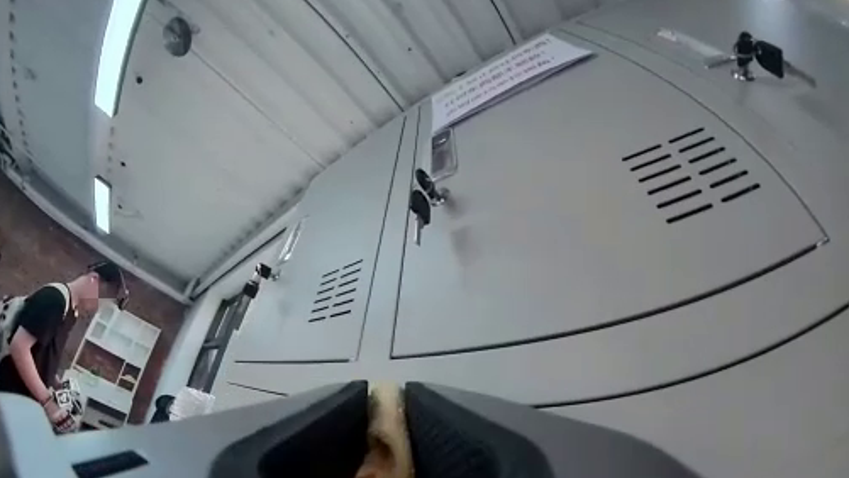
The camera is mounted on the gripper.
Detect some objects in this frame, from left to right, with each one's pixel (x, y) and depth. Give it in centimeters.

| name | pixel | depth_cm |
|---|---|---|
| grey metal locker | [316, 309] | 25.4 |
| white paper sign | [546, 55] | 24.9 |

